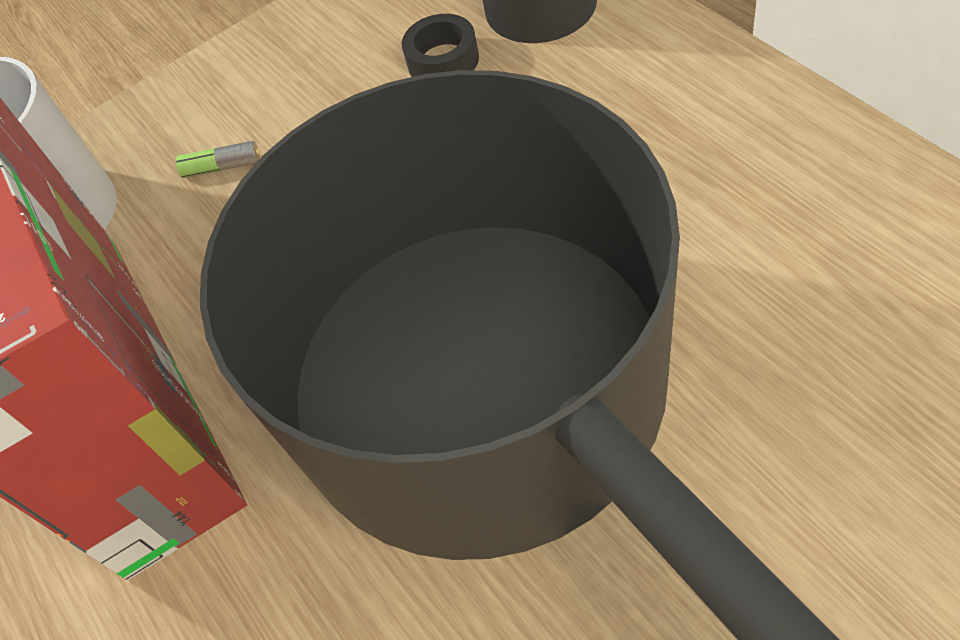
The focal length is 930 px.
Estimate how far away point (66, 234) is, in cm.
41.7
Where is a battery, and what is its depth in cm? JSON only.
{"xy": [217, 159], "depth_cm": 57.9}
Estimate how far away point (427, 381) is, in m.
0.477
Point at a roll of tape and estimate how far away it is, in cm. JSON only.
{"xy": [438, 36], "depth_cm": 61.7}
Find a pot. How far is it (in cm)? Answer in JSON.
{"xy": [473, 327], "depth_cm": 49.1}
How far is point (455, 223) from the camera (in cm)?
52.3
